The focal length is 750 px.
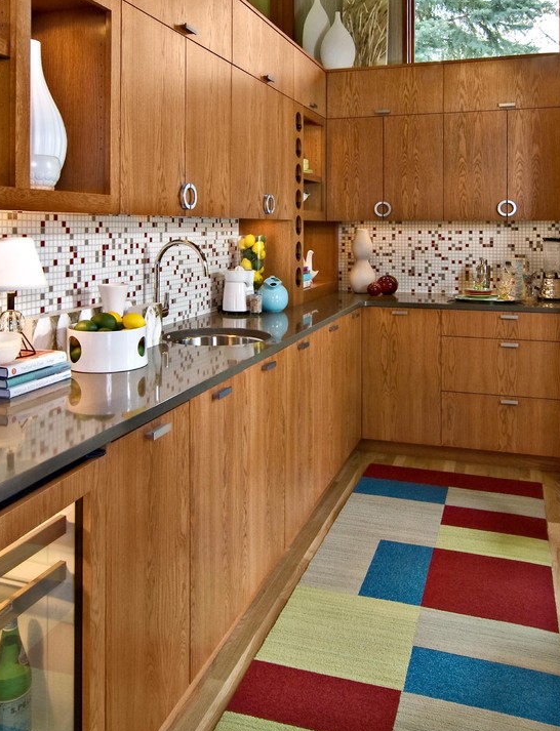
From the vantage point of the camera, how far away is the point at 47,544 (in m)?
1.40

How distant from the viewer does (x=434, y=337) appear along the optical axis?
4.36 m

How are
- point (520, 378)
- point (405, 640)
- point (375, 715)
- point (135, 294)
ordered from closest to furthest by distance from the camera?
point (375, 715), point (405, 640), point (135, 294), point (520, 378)

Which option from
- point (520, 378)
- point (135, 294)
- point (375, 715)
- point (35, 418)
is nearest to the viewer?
point (35, 418)

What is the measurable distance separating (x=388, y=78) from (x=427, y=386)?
1903mm

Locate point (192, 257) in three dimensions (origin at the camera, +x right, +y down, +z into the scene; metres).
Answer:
(-0.41, -0.50, 3.48)

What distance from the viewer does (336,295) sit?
4.80m

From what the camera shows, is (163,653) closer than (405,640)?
Yes

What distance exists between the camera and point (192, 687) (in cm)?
212

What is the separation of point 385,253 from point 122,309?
3.00 metres

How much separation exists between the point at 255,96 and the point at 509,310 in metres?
1.83

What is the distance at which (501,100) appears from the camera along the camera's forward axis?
4.34 meters

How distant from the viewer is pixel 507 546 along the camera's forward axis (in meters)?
3.21

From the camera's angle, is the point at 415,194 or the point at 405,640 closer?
the point at 405,640

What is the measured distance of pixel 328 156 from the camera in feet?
15.6

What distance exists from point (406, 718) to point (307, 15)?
4253 millimetres

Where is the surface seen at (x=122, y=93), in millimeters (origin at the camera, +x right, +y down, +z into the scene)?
(-475, -822, 2263)

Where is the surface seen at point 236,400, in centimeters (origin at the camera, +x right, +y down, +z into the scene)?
(-14, 11, 239)

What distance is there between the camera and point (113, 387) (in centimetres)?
196

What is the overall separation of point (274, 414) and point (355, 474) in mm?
1507

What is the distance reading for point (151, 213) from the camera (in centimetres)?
249

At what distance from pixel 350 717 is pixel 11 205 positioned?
5.30 ft

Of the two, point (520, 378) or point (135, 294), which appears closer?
point (135, 294)
